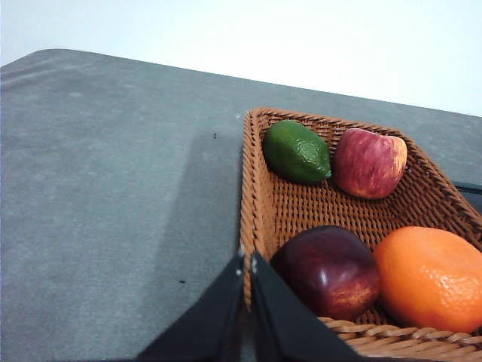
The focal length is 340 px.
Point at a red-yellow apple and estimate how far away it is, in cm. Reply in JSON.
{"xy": [369, 158], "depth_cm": 33.2}
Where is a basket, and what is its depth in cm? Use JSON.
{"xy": [280, 207], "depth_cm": 33.6}
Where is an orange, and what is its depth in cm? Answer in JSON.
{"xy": [431, 268], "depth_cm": 21.2}
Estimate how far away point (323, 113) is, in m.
0.61
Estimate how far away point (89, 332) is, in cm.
21.0
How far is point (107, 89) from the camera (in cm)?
53.4
